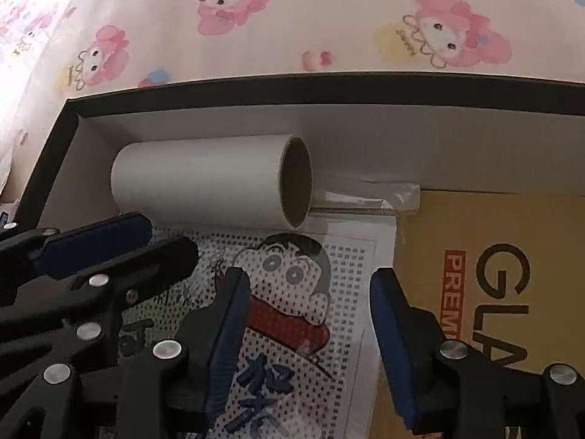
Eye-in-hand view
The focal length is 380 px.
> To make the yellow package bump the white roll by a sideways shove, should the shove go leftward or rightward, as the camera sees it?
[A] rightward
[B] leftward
B
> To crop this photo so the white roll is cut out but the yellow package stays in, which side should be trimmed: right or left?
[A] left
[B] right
A
